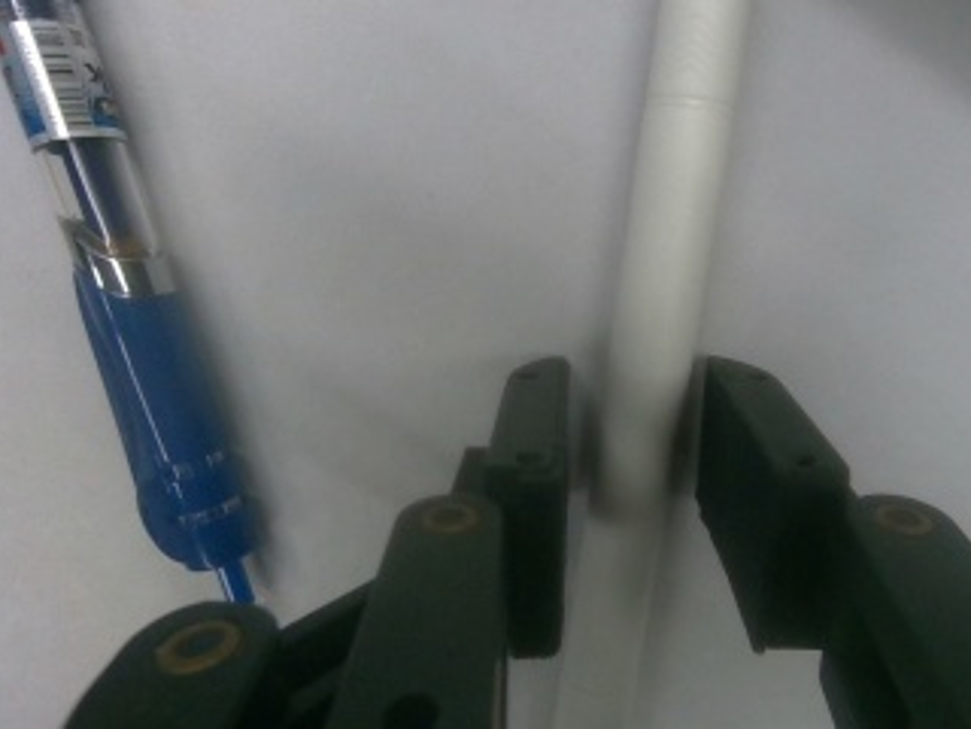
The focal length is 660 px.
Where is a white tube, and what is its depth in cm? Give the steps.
Position in the image: (681, 162)
Edges: (608, 357), (689, 370)
Size in pixels = √((689 − 608)² + (370 − 357)²) = 82 px
True size ≈ 1.1 cm
Distance from the camera = focal length × true size / size in pixels = 660 × 1.1 / 82 = 8.9 cm
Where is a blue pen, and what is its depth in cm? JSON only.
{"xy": [195, 511], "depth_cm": 10.1}
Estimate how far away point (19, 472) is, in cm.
11.1
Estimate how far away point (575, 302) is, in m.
0.106
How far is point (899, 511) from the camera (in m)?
0.066
